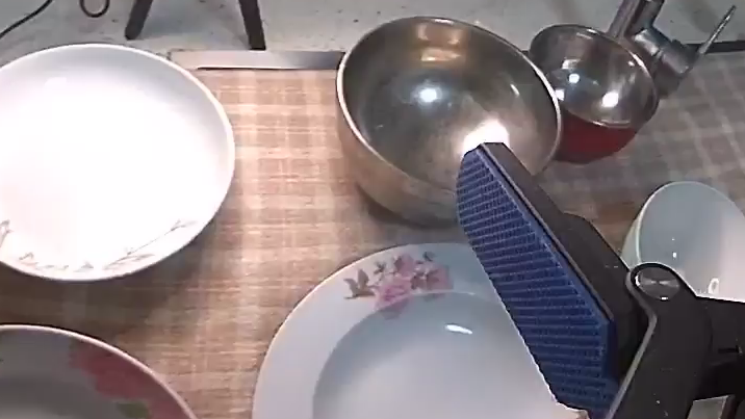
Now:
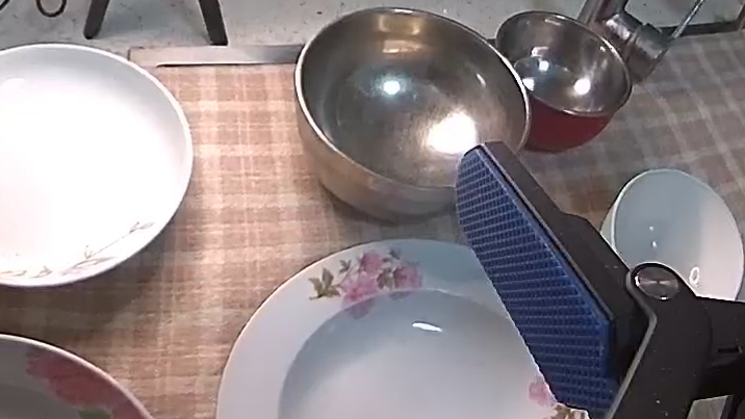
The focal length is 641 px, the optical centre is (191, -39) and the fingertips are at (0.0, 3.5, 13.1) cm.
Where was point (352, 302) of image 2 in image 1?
[386, 302]
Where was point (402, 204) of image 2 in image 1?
[435, 208]
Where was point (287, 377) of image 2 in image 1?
[321, 375]
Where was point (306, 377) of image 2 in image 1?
[340, 376]
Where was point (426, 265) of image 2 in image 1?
[455, 268]
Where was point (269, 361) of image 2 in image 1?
[304, 359]
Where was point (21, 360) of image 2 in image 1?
[62, 352]
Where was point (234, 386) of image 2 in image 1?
[270, 382]
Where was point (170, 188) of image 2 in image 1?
[211, 188]
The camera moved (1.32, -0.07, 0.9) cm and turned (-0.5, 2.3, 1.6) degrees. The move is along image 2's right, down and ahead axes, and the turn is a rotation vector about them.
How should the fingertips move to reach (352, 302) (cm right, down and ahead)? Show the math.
In image 1: (386, 302)
Lens distortion: too large to triangulate
Estimated depth ≈ 29.3 cm
Right of the camera ≈ 8.4 cm
Down from the camera ≈ 17.8 cm
Offset = (right, down, depth) - fingertips = (8.4, 17.8, 29.3) - (0.0, 3.5, 13.1) = (8.4, 14.3, 16.2) cm
Between the fingers? no
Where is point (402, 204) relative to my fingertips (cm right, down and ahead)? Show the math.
In image 1: (435, 208)
Lens distortion: too large to triangulate
Estimated depth ≈ 30.9 cm
Right of the camera ≈ 11.2 cm
Down from the camera ≈ 12.8 cm
Offset = (right, down, depth) - fingertips = (11.2, 12.8, 30.9) - (0.0, 3.5, 13.1) = (11.2, 9.3, 17.8) cm
Between the fingers? no
